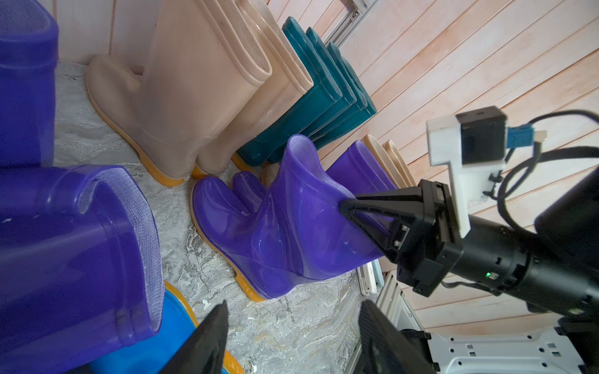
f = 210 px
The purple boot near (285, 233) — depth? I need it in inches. 10.4
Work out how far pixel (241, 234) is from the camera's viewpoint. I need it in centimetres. 32.6
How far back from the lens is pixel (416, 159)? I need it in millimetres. 654
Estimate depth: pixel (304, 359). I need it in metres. 0.387
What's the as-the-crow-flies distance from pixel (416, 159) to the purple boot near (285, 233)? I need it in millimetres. 570
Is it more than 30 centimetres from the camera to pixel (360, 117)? Yes
